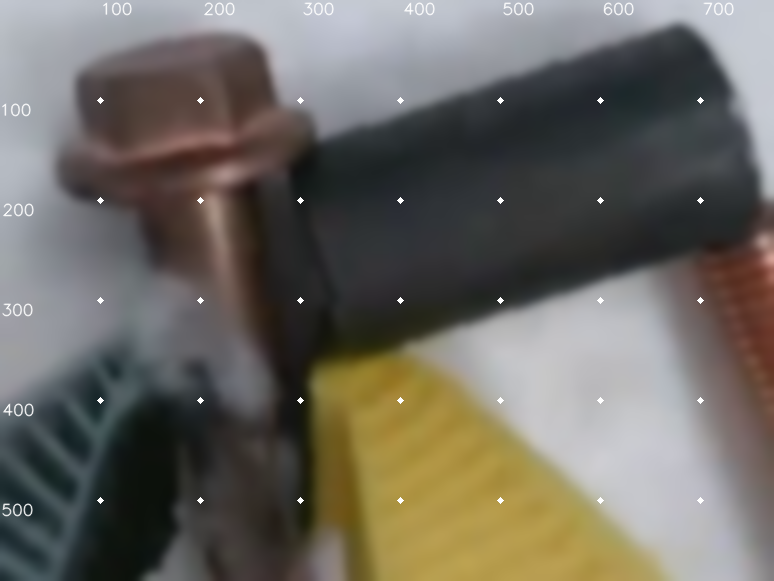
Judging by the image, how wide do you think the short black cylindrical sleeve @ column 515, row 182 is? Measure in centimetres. 1.8 centimetres
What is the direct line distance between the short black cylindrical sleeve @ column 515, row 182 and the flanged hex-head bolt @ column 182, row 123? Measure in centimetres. 2.7 centimetres
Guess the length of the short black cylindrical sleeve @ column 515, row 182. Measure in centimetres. 3.6 centimetres
